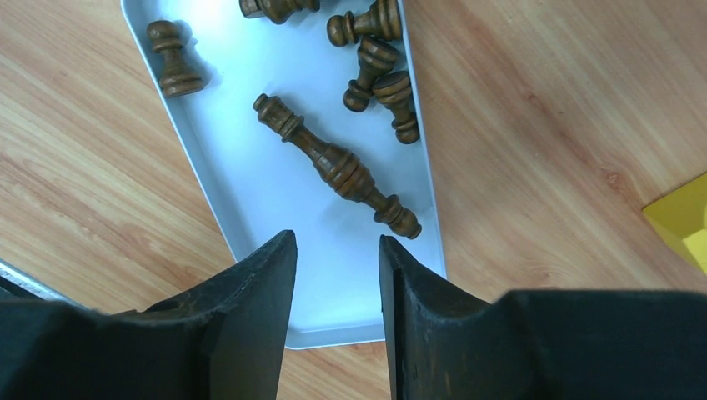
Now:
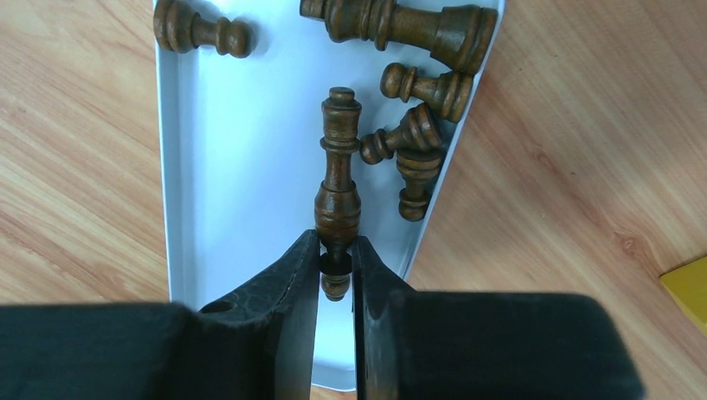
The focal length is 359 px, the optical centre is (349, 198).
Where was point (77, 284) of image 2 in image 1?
[105, 247]
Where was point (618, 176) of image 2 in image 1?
[600, 113]
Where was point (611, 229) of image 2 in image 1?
[597, 165]
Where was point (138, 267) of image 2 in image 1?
[164, 225]
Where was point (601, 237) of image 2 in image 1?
[589, 173]
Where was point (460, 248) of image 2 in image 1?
[463, 190]
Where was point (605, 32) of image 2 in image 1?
out of view
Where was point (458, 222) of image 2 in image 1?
[461, 164]
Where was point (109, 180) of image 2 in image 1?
[140, 139]
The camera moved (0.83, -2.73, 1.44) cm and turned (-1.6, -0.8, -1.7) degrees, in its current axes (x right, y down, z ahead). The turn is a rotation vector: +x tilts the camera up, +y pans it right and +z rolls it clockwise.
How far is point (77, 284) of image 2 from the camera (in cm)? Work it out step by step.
Match in image 1: (105, 247)
Lens distortion: small
Without the rotation = (105, 247) rotated by (1.6, 0.8, 1.7) degrees = (112, 229)
Shift in y = 229 − 284 = -55 px
Pixels from centre = 229 − 198 = 31 px
Depth = (focal length × move down − pixels from centre × move ahead) ÷ shift = (359 × (-2.73) − 31 × 1.44) ÷ (-55) = (-980.07 − 44.64) ÷ (-55) = -1024.71 ÷ (-55) = 18.6 cm
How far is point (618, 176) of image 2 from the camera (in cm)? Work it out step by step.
Match in image 1: (600, 113)
Lens distortion: small
Without the rotation = (600, 113) rotated by (1.6, 0.8, 1.7) degrees = (612, 109)
Shift in y = 109 − 176 = -67 px
Pixels from centre = 109 − 198 = -89 px
Depth = (focal length × move down − pixels from centre × move ahead) ÷ shift = (359 × (-2.73) − (-89) × 1.44) ÷ (-67) = (-980.07 − (-128.16)) ÷ (-67) = -851.91 ÷ (-67) = 12.7 cm
